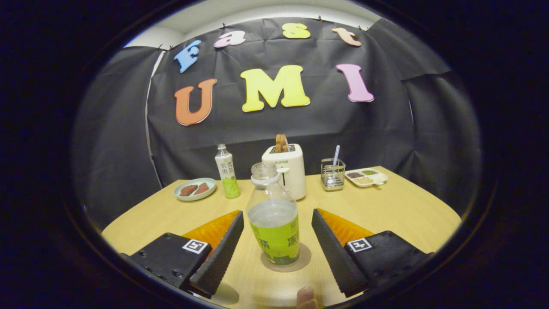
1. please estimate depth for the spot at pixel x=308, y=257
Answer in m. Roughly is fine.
I'd say 0.19 m.
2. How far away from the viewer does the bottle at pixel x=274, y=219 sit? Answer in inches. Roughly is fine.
That's 5 in.
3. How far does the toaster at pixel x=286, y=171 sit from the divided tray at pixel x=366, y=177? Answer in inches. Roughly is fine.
The distance is about 13 in.
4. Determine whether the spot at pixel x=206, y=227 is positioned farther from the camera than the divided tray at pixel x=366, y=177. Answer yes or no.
no
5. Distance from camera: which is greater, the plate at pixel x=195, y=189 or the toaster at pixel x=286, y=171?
The plate, I'd say.
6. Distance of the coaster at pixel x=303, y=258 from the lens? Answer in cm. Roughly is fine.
Depth: 19 cm.
